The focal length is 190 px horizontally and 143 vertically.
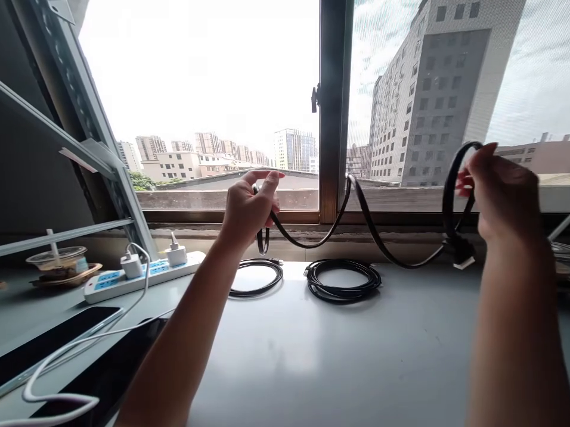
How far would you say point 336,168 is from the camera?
47.8cm

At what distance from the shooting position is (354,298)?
1.171 ft

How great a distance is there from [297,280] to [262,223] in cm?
29.9

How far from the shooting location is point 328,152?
18.25 inches

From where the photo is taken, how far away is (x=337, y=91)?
1.357 feet

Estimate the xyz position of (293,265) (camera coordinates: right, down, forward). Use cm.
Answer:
(2.3, 18.6, 49.9)

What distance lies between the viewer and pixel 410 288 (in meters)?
0.370

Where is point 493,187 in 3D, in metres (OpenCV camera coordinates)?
(0.187, -0.031, 0.152)

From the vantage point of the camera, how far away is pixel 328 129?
447mm

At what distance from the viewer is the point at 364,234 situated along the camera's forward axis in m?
0.514

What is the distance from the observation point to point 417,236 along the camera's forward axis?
499 millimetres

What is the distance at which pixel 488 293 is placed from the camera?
0.514 ft

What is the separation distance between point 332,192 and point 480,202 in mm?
349

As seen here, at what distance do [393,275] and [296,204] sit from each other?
0.361 metres

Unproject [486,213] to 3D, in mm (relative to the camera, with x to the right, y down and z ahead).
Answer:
(187, 0, 157)
